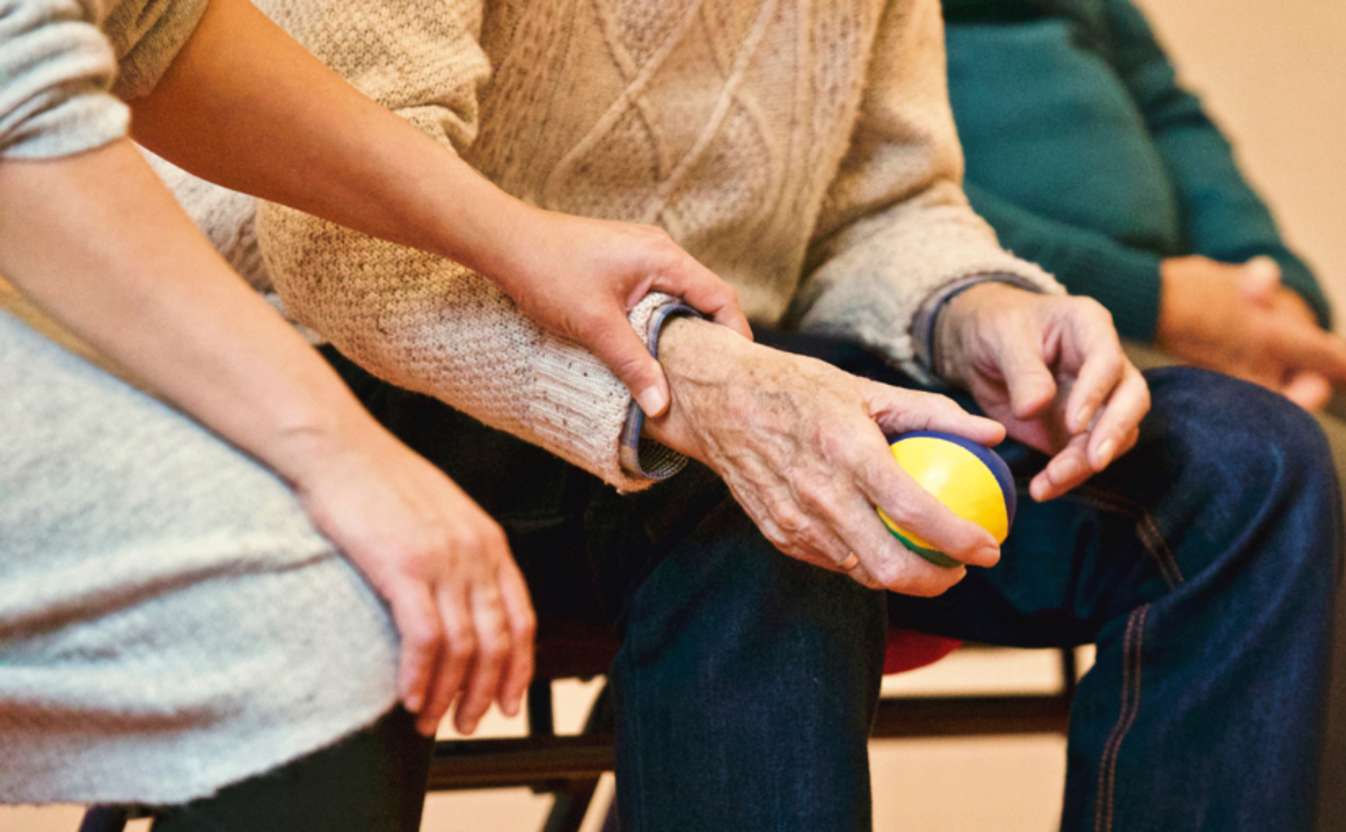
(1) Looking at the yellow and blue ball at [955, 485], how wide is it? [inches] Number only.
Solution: 2.4
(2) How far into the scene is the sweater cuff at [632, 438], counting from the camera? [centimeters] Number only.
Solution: 60.2
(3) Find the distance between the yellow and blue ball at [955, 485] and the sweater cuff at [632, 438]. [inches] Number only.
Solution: 5.7
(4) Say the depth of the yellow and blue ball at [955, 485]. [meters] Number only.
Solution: 0.563
